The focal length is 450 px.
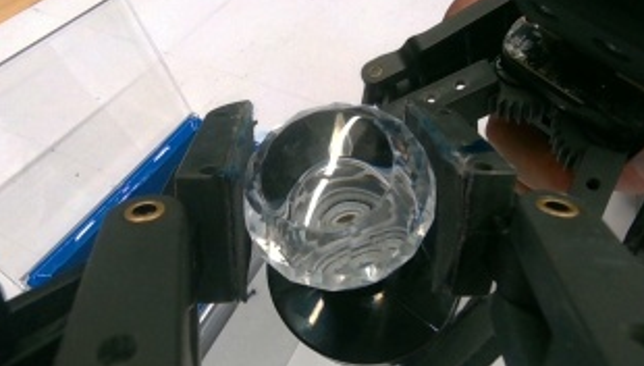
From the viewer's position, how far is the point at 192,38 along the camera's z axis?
36.9 centimetres

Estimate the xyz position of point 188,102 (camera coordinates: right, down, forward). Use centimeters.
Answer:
(-9.6, -5.7, 31.8)

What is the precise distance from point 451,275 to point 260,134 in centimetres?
22.2

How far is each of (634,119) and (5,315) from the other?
14.8cm

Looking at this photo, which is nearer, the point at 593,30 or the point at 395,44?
the point at 593,30

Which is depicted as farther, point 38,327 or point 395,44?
point 395,44

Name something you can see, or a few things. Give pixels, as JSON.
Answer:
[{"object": "clear faceted crystal ball", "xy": [339, 194]}]

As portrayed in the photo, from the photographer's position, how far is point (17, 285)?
223 mm

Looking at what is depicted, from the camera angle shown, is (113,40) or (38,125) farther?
(113,40)

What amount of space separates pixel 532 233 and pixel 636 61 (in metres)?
0.064

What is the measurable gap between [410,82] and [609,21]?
0.222ft

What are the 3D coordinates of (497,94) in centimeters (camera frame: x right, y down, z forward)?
(5.7, -2.9, 14.9)

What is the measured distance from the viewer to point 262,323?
220 millimetres

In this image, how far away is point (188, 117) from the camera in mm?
283

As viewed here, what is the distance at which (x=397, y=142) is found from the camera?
0.090 m

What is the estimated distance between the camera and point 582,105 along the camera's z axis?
130mm

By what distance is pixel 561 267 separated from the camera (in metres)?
0.066

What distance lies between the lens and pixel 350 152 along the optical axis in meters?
0.092
